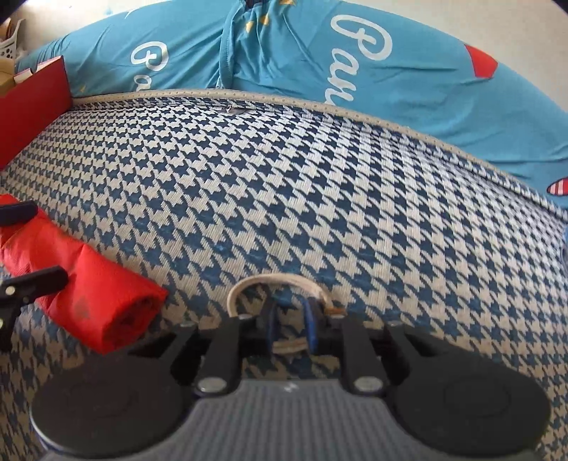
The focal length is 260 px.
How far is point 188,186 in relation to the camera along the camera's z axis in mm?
215

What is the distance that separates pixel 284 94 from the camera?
0.310m

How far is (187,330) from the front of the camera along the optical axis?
8.4 cm

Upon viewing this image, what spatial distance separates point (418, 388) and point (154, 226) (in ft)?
0.662

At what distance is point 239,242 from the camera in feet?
0.613

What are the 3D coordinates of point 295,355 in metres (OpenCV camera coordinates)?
(0.003, 0.065, 0.144)

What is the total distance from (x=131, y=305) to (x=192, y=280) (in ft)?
0.166

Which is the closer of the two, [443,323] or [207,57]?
[443,323]

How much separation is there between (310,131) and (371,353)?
26.8 centimetres

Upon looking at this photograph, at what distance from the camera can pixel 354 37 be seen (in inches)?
9.91

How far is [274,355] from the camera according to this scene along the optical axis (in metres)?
0.143

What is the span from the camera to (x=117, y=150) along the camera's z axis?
24.3cm

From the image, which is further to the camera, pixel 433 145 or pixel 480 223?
pixel 433 145

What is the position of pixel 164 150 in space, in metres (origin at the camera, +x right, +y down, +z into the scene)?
(-0.133, -0.100, 0.244)

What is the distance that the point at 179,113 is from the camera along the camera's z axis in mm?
297

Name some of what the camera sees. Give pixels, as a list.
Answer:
- cord [247,283]

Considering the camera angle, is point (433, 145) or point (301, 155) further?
point (433, 145)
